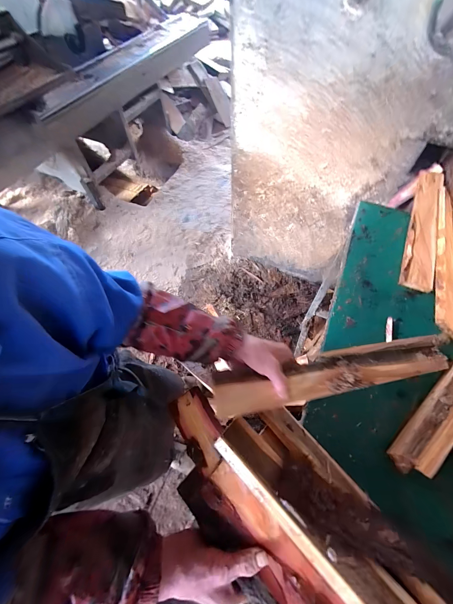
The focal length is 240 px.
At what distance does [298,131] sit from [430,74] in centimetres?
38.5

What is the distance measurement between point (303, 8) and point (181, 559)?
117.5 centimetres

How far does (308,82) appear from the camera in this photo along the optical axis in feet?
2.500

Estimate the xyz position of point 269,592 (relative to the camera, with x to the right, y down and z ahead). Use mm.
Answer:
(59, 381, 325)

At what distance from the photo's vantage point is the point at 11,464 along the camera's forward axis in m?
0.204

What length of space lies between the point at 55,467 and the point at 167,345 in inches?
7.91

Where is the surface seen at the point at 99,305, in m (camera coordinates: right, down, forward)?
(-0.126, 0.003, 0.248)

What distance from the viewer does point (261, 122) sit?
2.992 feet

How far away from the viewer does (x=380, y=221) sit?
73.6 centimetres

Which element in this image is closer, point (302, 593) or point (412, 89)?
point (302, 593)

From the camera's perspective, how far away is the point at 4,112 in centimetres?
124.0

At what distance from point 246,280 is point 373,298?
1.078 m

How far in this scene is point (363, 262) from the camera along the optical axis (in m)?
0.668

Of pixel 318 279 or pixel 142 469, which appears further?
pixel 318 279

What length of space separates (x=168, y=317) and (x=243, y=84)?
0.941m

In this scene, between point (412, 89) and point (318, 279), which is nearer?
point (412, 89)

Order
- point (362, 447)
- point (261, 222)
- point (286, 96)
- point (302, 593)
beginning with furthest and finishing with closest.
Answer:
1. point (261, 222)
2. point (286, 96)
3. point (362, 447)
4. point (302, 593)

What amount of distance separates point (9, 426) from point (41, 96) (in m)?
1.806

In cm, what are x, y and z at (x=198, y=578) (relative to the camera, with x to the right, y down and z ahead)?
(-3.3, 34.1, 30.8)

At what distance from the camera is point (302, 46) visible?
2.245 ft

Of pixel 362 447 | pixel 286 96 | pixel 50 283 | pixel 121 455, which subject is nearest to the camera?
pixel 50 283

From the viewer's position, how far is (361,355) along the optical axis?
1.498 ft

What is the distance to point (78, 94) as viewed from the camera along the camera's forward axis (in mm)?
1694
